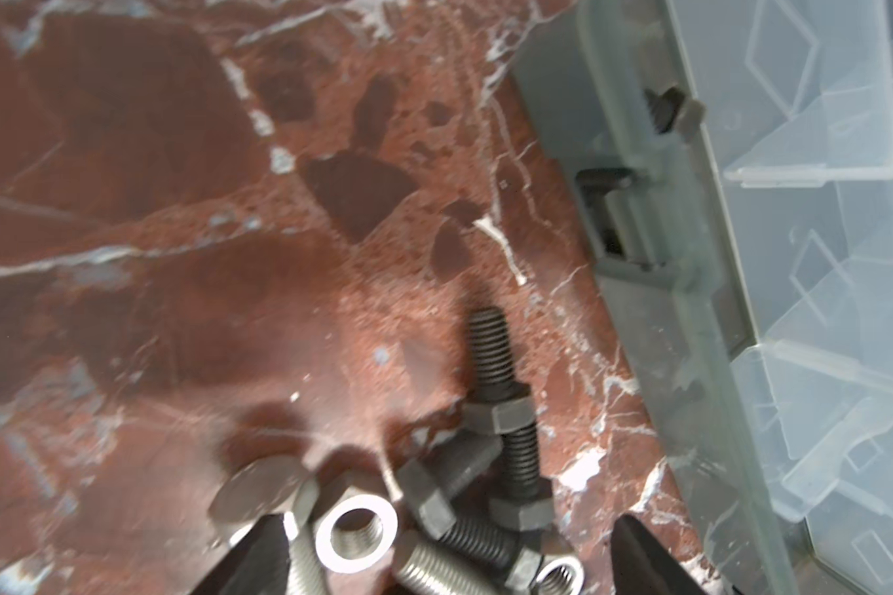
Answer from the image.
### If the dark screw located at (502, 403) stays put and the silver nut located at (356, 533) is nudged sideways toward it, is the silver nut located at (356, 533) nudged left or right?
right

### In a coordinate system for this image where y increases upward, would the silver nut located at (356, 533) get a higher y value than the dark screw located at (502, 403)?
no

